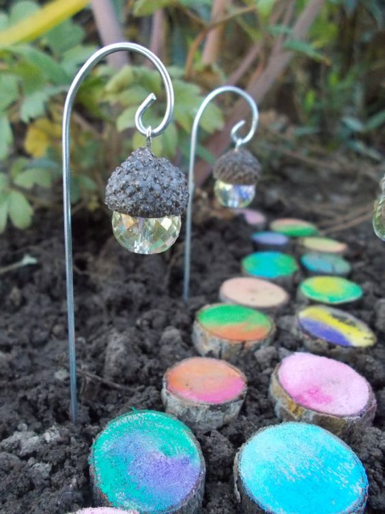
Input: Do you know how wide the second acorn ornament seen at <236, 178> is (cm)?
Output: 2
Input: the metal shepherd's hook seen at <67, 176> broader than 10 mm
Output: yes
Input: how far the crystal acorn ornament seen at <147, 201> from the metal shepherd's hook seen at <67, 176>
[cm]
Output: 2
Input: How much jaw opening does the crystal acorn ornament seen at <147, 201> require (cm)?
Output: 2
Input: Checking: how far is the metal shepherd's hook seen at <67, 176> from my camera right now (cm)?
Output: 19
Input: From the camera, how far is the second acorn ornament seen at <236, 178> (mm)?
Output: 254
